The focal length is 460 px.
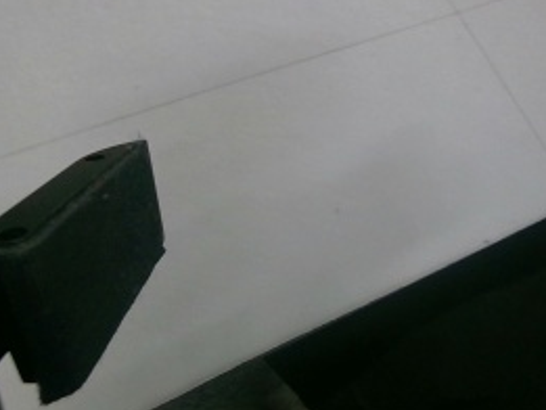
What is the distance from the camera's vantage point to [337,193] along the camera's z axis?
180mm

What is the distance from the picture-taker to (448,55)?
0.20 meters

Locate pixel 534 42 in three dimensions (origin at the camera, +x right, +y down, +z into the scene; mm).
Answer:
(129, -80, 209)

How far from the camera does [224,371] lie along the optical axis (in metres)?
0.16

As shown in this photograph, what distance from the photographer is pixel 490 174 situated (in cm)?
18.5

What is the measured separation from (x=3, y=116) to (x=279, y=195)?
4.32 inches

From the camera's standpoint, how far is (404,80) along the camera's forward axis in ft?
0.65

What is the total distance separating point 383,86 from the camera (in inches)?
7.77

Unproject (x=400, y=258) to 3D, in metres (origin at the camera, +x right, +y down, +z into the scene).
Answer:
(0.050, 0.021, 0.171)

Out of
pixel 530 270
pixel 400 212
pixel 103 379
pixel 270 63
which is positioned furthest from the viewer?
pixel 530 270

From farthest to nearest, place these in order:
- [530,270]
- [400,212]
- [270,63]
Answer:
[530,270] > [270,63] > [400,212]

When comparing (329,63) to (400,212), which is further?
(329,63)

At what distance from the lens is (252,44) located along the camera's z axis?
0.20 meters

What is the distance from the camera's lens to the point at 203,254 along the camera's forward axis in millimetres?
170

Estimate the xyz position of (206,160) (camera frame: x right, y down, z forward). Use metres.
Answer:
(-0.025, -0.018, 0.183)

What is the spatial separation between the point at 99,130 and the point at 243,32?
75 millimetres

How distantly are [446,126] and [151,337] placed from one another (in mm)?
145

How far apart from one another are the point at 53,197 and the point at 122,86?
0.426ft

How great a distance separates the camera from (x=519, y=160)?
0.19m

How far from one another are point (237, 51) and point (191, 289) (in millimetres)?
104

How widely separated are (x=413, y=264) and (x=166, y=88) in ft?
0.40

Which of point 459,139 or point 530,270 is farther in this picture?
point 530,270

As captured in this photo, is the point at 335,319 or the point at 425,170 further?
the point at 425,170
